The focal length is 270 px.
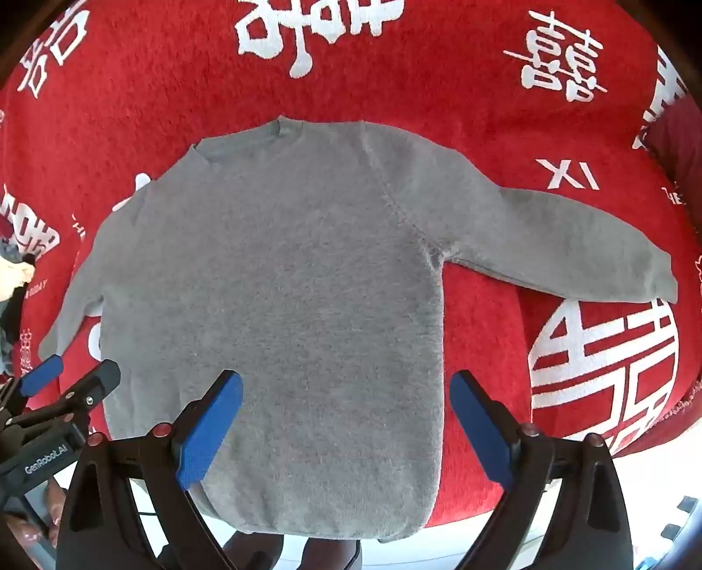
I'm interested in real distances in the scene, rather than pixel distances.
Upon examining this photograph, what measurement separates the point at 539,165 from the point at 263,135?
337 mm

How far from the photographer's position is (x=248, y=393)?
19.3cm

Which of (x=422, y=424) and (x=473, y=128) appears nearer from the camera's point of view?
(x=422, y=424)

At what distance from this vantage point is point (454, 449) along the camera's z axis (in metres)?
0.193

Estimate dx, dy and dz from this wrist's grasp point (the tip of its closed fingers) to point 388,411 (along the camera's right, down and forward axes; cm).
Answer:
(3.0, 4.6, 4.9)

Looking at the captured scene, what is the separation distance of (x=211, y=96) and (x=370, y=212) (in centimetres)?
24.3

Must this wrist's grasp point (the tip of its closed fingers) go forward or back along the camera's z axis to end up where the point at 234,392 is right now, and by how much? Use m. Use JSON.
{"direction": "back", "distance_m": 0.025}

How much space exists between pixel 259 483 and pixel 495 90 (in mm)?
471

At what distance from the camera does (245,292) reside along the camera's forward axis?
8.57 inches

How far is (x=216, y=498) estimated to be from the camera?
0.559 ft

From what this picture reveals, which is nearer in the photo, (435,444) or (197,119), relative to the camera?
(435,444)

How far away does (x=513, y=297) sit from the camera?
0.687ft

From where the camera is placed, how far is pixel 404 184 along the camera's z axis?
0.747 ft

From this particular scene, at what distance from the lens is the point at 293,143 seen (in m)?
0.266

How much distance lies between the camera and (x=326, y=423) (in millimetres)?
181

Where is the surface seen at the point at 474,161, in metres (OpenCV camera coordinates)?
(0.145, -0.151, 0.250)

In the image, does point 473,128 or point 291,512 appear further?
point 473,128

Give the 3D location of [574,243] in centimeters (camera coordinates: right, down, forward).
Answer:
(23.3, -5.3, 19.6)

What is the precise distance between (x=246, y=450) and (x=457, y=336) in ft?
0.624

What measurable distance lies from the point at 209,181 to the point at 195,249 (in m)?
0.094

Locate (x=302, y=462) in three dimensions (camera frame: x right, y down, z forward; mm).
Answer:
(-32, 127, 176)

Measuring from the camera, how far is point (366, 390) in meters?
0.184

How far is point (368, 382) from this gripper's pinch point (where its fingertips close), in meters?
0.063

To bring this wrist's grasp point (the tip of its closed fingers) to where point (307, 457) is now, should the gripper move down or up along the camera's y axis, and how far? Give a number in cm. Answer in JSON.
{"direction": "down", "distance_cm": 8.6}

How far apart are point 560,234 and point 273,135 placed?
34.0 cm
